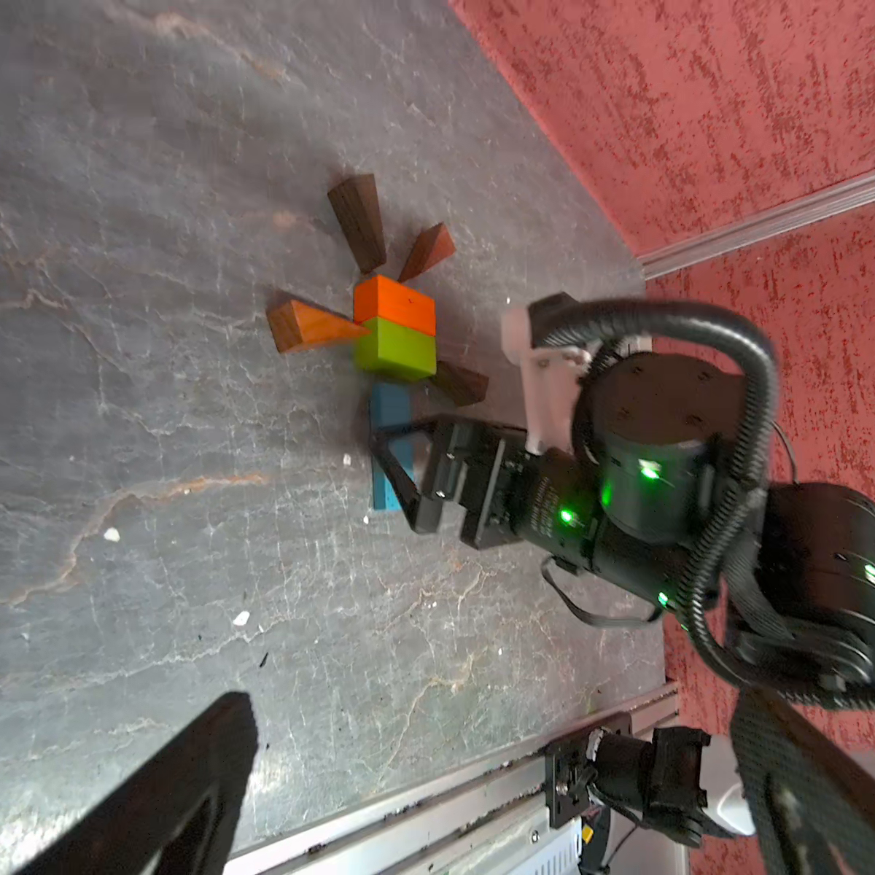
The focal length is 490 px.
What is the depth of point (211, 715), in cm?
8.4
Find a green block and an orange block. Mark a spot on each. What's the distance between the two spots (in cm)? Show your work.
Green block: pixel (395, 351), depth ~ 36.8 cm
Orange block: pixel (386, 299), depth ~ 36.8 cm
Gap across the image ~ 3.7 cm
Depth gap = 36.8 - 36.8 = 0.0 cm
Total distance = sqrt(gap across the image**2 + depth gap**2) = sqrt(3.7**2 + 0.0**2) = 3.7 cm
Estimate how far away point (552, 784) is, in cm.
48.8
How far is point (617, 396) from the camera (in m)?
0.20
